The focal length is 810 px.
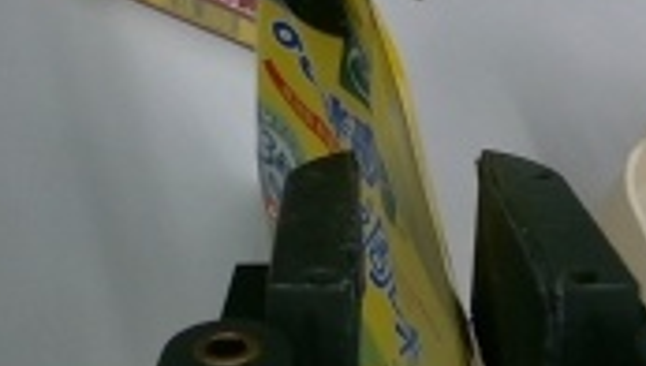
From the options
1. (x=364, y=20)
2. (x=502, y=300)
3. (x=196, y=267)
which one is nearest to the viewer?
(x=502, y=300)

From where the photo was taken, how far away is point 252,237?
29.9 centimetres

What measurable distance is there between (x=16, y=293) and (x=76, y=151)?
0.185 feet

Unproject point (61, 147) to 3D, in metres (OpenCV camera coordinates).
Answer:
(-0.097, -0.013, 0.305)

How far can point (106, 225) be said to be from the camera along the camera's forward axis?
29.5cm

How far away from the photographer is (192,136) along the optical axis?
31.3cm

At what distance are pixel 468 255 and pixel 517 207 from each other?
0.719 ft

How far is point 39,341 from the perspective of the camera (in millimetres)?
276

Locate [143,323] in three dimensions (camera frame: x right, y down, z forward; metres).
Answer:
(-0.061, 0.048, 0.282)

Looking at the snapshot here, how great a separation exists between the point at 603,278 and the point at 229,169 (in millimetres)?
242

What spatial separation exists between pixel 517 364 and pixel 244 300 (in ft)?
0.10

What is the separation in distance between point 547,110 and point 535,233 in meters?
0.26

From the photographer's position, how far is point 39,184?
298mm

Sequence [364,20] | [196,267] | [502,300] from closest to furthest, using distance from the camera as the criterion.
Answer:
[502,300]
[364,20]
[196,267]

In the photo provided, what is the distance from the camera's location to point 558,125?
1.095ft

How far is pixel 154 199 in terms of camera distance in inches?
11.85

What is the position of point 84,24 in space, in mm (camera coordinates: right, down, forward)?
(-96, -64, 328)

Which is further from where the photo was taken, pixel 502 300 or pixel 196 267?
pixel 196 267

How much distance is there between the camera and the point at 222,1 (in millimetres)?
314

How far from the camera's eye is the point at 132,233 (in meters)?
0.29

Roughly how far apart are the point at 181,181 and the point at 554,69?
0.17 metres
